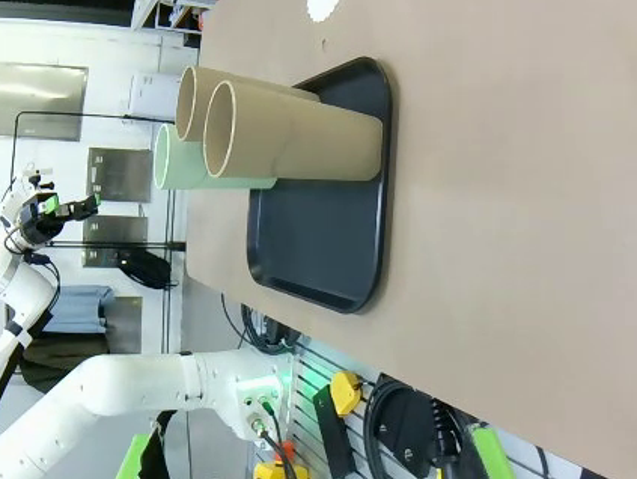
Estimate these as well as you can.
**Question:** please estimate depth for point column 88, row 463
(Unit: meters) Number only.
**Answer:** 3.92

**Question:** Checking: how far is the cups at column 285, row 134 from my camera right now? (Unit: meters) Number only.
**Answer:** 0.46

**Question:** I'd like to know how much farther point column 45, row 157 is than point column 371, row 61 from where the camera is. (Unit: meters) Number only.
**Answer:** 3.34

